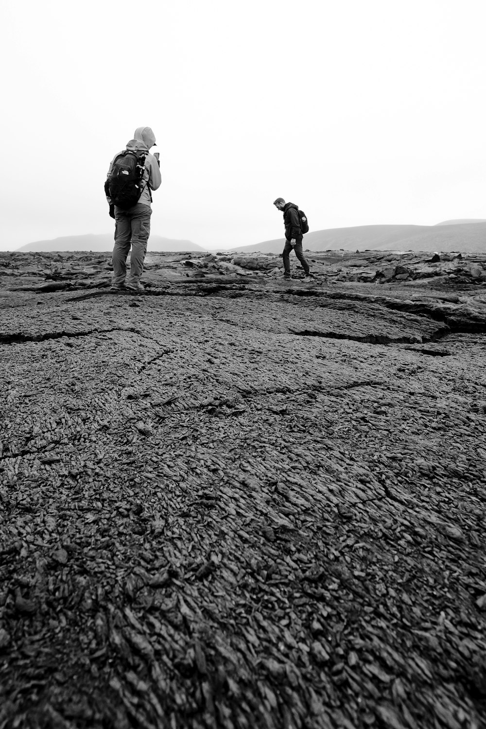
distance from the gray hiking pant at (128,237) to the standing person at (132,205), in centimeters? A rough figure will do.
39 centimeters
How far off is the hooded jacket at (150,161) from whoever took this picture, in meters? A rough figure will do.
4.51 meters
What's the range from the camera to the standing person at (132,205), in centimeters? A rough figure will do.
451 centimeters
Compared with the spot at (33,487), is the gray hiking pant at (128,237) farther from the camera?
yes
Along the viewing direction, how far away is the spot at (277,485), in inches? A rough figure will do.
74 inches
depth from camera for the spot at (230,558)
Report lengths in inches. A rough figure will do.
65 inches
